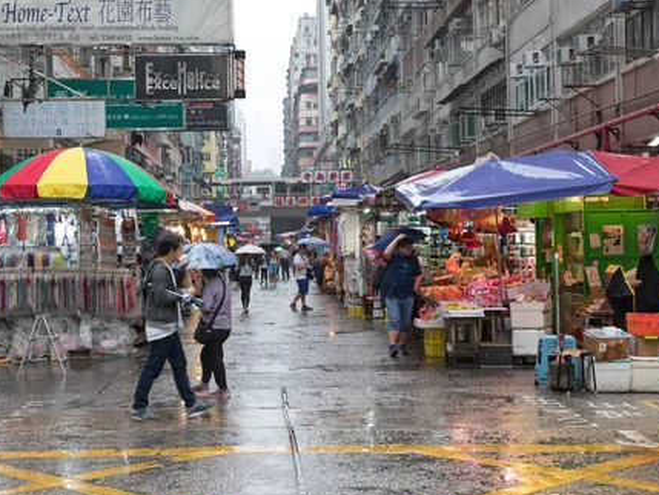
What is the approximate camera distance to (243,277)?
1067 inches

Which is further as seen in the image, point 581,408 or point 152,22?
point 152,22

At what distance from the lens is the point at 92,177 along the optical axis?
14.6 metres

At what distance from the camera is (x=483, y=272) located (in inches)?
663

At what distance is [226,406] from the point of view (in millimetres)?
10441

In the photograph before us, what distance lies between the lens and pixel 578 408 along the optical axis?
10.1m

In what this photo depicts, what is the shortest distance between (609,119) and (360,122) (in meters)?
49.8

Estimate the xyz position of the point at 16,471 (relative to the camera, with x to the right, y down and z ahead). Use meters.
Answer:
(-2.44, 1.74, 7.47)

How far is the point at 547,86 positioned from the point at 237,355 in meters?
13.8

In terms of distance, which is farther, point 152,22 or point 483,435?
point 152,22

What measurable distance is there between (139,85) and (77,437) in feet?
40.7

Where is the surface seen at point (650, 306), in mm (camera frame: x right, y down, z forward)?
(4388, 811, 13578)

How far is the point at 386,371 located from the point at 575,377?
2846mm

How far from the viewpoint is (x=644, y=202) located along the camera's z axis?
16451 mm

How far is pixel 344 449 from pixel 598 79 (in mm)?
16887

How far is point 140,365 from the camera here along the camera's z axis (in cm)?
1425

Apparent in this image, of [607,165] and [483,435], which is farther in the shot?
[607,165]

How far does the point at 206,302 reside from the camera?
1113 centimetres

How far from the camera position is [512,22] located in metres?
29.2

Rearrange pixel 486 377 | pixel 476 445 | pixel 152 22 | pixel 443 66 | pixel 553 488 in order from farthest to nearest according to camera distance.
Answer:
pixel 443 66 > pixel 152 22 > pixel 486 377 > pixel 476 445 > pixel 553 488

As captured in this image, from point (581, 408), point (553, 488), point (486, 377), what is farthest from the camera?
point (486, 377)

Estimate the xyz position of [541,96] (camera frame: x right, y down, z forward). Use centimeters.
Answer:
(555, -397, 2597)

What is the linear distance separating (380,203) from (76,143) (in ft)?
41.3
